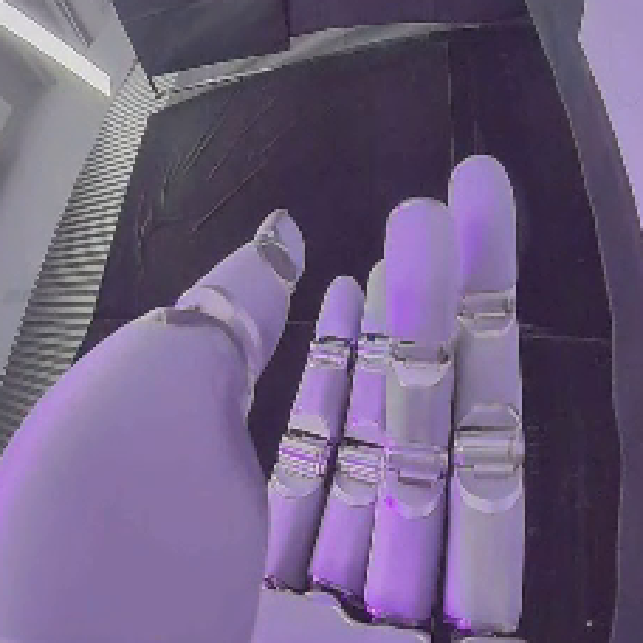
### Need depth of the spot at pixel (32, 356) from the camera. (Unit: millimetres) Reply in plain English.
From the lens, the spot at pixel (32, 356) is about 1038 millimetres away.

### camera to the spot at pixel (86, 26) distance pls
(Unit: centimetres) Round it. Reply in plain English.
The spot at pixel (86, 26) is at a depth of 189 centimetres.

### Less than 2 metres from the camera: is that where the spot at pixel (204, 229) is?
Yes.

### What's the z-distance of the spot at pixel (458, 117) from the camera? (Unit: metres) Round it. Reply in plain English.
Measured from the camera, the spot at pixel (458, 117) is 0.97 metres away.

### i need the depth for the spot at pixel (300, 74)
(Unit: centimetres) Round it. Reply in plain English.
The z-distance from the camera to the spot at pixel (300, 74) is 119 centimetres.

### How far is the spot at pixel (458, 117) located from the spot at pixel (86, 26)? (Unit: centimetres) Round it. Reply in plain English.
A string stretched from the spot at pixel (458, 117) to the spot at pixel (86, 26) would measure 231 centimetres.

